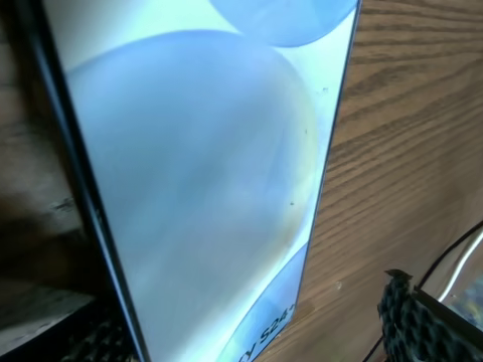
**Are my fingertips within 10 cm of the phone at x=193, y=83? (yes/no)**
yes

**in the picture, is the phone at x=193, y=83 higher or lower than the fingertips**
higher

